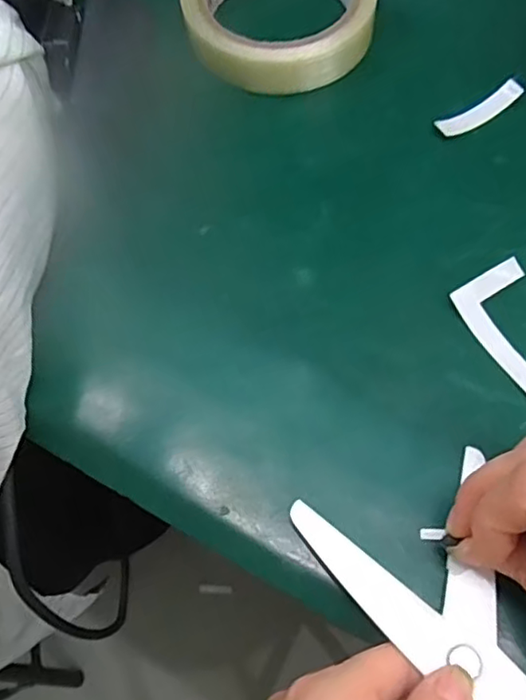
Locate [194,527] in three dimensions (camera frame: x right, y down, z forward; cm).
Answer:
(-2.6, 6.7, 22.7)

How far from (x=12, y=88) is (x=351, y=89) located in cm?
16.0

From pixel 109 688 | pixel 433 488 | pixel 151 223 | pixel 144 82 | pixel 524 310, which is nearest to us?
pixel 433 488

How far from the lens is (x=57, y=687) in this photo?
0.842 m

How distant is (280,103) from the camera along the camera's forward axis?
310 millimetres

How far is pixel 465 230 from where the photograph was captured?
0.271 m

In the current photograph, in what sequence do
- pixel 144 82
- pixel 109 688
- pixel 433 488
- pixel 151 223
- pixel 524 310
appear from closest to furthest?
pixel 433 488 < pixel 524 310 < pixel 151 223 < pixel 144 82 < pixel 109 688

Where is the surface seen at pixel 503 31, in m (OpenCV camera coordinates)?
(0.127, -0.168, 0.322)

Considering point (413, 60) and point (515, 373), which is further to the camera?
point (413, 60)

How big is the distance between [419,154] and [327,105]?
0.055 m

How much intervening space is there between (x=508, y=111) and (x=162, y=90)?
0.172 m

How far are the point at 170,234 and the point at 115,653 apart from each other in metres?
0.773

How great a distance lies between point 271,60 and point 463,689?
0.916 feet

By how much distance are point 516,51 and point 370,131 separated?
94 mm

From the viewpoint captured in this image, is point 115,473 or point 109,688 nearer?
point 115,473

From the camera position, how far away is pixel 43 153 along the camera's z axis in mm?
257

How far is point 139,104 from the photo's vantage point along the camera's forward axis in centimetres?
30.5

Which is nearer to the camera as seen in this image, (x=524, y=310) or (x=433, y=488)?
(x=433, y=488)

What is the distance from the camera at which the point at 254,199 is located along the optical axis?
0.288 meters

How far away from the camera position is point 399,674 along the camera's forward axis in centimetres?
18.6

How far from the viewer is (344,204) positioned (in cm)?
28.2

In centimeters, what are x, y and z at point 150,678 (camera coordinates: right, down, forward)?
(-15.9, 46.7, 84.6)

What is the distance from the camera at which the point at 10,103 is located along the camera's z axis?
0.243 metres
